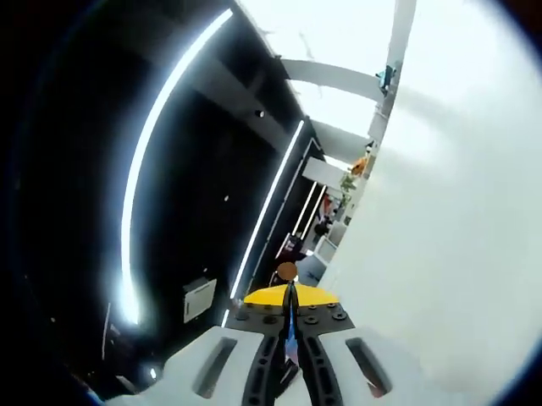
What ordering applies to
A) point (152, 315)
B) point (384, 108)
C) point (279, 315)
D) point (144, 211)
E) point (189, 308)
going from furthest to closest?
point (189, 308) > point (152, 315) > point (384, 108) > point (144, 211) > point (279, 315)

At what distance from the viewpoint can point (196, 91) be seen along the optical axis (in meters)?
1.661

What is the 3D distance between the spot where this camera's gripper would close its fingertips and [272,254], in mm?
5828

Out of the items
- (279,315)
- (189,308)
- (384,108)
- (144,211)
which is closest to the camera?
(279,315)

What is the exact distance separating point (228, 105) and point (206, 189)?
133.8cm

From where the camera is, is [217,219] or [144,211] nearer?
[144,211]

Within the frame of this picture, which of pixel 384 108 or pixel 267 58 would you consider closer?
pixel 384 108

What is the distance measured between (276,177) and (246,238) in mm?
1686

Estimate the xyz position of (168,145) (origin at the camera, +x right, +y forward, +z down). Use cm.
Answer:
(-140.8, 171.2, -71.9)

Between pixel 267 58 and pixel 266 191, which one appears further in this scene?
pixel 266 191

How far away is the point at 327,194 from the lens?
19.477 feet

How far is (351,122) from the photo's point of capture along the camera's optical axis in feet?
11.645

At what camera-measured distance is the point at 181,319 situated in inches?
116.84

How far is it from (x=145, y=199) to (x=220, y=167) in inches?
51.93

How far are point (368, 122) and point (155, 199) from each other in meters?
3.942

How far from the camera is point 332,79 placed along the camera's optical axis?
2278 mm

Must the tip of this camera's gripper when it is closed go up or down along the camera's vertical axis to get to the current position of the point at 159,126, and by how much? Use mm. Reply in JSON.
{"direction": "up", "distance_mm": 947}

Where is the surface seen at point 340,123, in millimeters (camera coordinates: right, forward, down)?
(1299, 3913, -2005)

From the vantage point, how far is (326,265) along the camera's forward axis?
1453 millimetres

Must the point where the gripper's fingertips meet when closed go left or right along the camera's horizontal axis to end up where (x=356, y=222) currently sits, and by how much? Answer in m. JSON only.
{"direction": "right", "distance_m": 0.267}

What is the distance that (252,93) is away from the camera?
2509 mm

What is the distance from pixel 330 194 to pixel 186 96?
16.929ft

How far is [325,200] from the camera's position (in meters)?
5.900

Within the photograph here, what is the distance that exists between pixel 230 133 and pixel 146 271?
2515 mm

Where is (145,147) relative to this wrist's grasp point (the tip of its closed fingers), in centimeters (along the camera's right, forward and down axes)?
(-140.4, 115.4, -63.2)

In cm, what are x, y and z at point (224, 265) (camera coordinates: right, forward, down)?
(-145.5, 385.6, 137.4)

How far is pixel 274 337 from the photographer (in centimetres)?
5.8
